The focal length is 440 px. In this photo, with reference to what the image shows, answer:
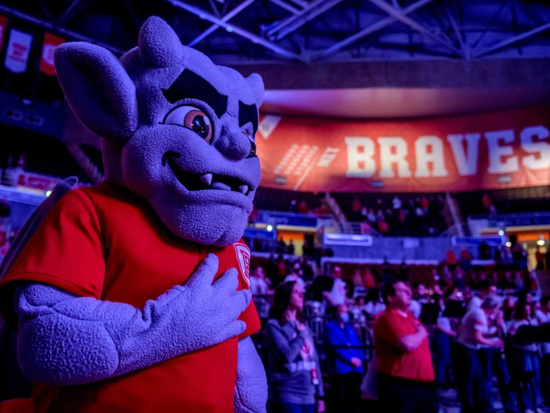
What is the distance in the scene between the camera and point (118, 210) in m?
1.07

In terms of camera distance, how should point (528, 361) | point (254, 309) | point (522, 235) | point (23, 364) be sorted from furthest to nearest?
point (522, 235) → point (528, 361) → point (254, 309) → point (23, 364)

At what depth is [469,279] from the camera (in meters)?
13.4

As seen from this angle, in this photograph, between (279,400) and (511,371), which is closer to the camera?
(279,400)

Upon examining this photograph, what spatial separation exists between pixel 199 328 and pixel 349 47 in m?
15.8

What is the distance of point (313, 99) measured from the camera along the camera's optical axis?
15010 millimetres

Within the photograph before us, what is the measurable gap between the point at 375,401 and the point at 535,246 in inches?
689

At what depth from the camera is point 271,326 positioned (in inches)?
130

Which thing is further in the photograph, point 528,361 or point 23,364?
point 528,361

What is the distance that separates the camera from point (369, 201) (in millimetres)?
18747

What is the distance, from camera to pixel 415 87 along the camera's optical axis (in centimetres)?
1459

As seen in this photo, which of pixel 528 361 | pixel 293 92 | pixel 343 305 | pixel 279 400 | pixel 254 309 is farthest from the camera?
pixel 293 92

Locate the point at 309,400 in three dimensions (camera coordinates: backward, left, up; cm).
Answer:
(-310, -24, -137)

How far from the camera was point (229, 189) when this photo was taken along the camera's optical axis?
118cm

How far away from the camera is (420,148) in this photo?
15626mm

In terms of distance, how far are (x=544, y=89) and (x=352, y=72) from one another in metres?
6.14

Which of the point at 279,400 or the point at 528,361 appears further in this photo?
the point at 528,361

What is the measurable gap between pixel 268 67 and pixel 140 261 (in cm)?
1482

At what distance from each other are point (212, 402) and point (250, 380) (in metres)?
0.24

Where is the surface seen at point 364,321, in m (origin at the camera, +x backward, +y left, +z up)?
(-6.82, -1.38, -1.78)

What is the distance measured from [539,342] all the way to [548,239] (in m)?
15.2

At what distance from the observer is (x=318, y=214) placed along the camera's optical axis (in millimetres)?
16454

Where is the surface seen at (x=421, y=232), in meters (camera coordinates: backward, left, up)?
(-16.35, -5.43, -0.96)
